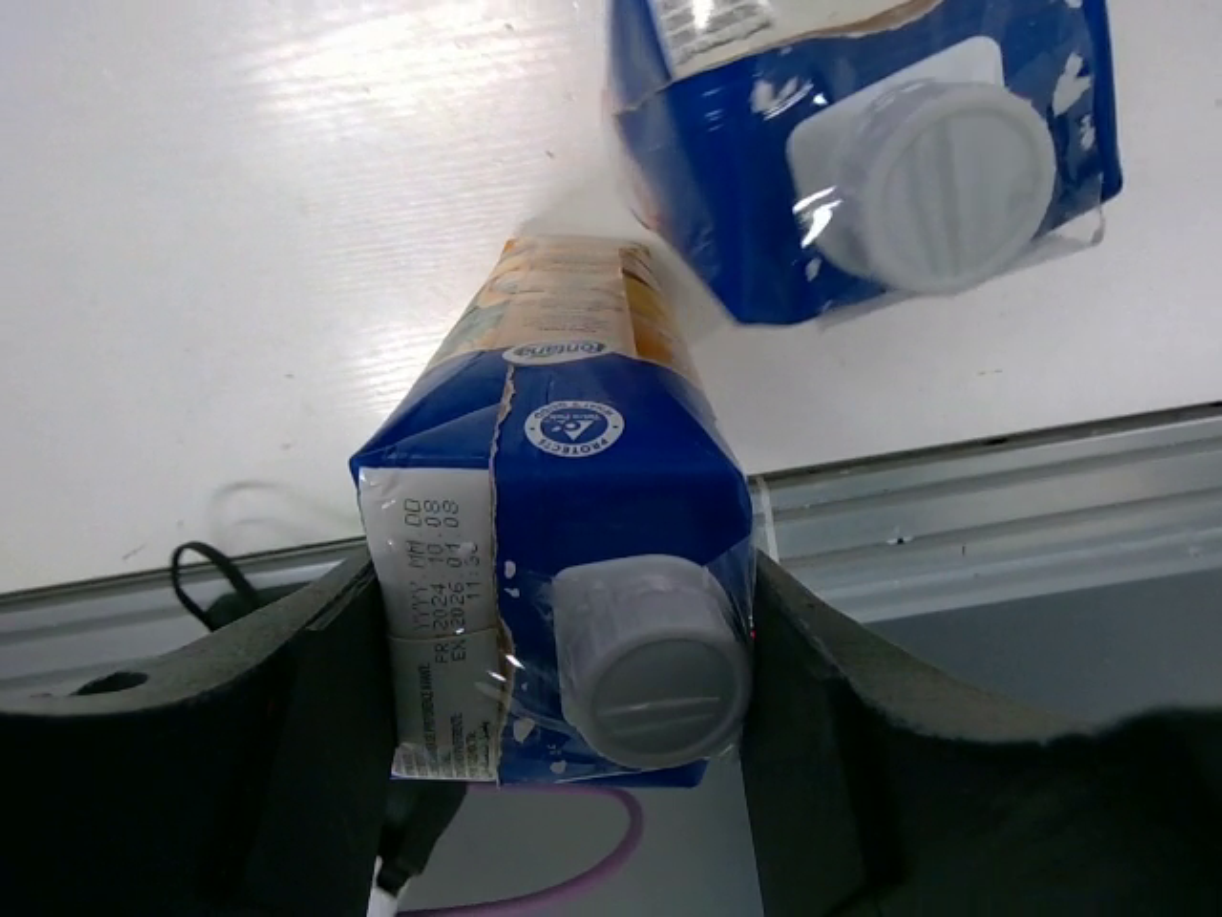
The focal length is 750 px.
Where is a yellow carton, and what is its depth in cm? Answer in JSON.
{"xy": [552, 497], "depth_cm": 10.9}
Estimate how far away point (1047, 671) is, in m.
0.43
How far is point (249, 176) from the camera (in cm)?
32.3
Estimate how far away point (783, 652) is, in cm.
10.2
